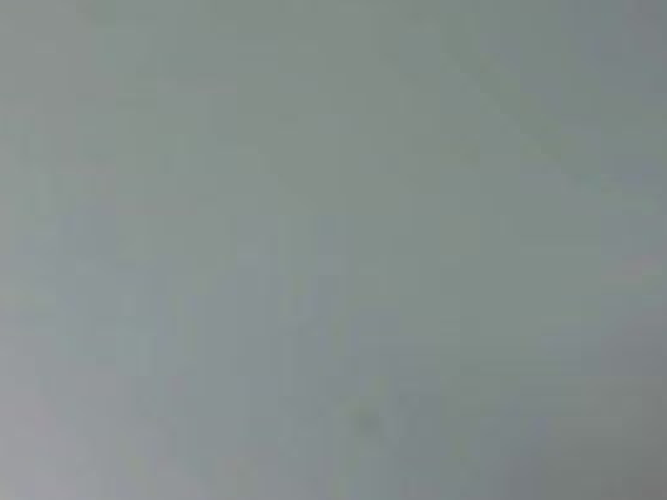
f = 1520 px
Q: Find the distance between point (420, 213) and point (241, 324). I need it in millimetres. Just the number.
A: 26
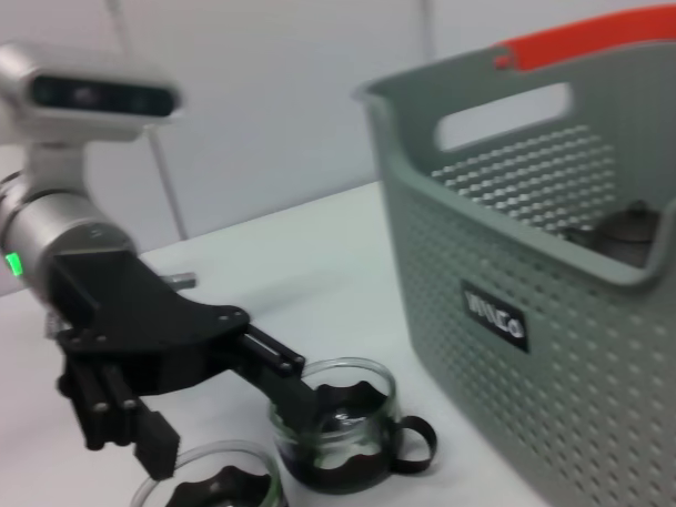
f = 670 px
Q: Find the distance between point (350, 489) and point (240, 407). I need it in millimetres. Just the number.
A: 125
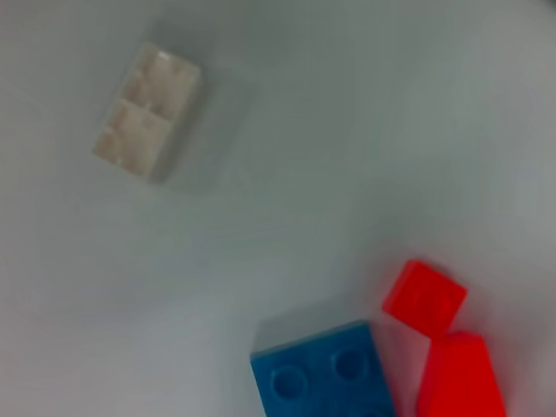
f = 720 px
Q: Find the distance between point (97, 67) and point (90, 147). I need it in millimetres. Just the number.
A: 21
